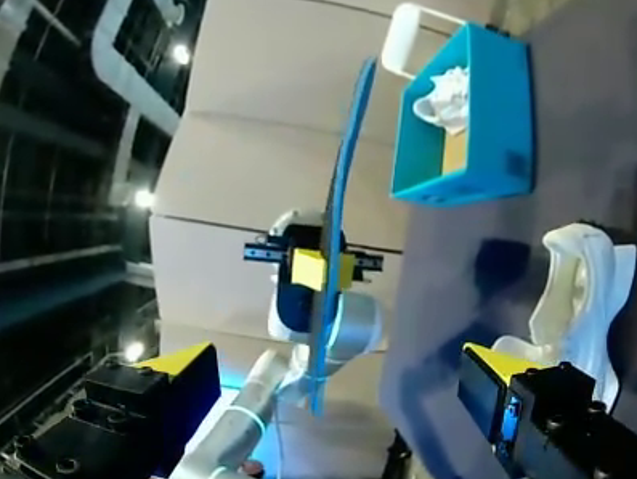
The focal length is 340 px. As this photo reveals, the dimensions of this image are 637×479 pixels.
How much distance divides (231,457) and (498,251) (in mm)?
622

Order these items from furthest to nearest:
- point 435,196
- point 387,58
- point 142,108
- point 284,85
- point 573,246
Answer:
point 142,108, point 284,85, point 387,58, point 435,196, point 573,246

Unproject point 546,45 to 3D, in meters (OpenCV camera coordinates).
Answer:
(0.408, -0.350, 0.435)

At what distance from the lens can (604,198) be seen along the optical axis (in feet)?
1.071

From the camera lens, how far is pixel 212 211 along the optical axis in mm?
1751

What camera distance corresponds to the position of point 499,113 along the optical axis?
47.7cm

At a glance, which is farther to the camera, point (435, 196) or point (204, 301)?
point (204, 301)

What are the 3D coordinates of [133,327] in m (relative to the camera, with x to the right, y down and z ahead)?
(-3.452, 1.644, 5.497)

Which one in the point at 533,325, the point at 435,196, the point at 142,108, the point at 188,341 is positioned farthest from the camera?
the point at 142,108

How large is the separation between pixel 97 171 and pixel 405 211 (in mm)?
4638

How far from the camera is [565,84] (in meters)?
0.397

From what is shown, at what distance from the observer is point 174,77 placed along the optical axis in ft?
16.342

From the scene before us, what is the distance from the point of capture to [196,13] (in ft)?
14.745

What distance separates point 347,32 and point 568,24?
1.655 m

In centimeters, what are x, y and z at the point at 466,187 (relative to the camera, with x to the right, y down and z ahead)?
(26.5, -9.3, 56.3)

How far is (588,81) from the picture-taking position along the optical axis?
344 mm

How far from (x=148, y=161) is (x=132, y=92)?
4.290 ft

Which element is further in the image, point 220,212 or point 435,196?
point 220,212

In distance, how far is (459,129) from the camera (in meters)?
0.737

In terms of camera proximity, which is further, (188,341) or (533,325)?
(188,341)

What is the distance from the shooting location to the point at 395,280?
1.866m

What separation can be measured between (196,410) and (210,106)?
6.793ft

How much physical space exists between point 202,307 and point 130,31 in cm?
441.5
